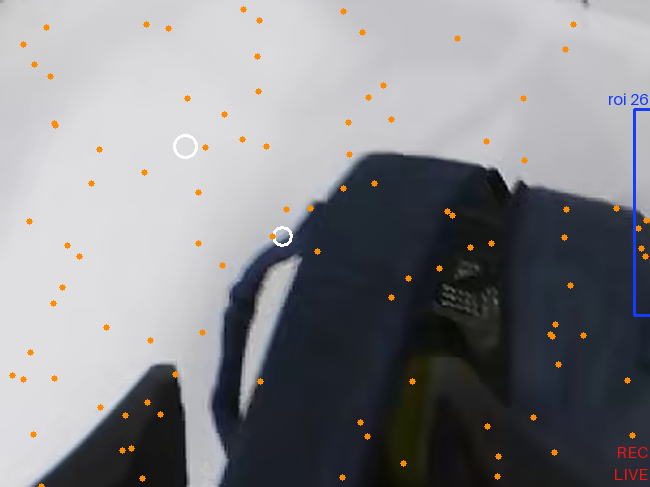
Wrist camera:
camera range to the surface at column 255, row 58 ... 24.0 in
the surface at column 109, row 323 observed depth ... 22.7 in
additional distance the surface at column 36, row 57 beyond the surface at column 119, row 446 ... 24.4 in
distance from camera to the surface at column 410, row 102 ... 21.4 in
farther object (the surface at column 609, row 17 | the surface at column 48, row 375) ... the surface at column 48, row 375
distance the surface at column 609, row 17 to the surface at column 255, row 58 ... 10.2 in
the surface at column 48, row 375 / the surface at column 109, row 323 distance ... 2.5 in
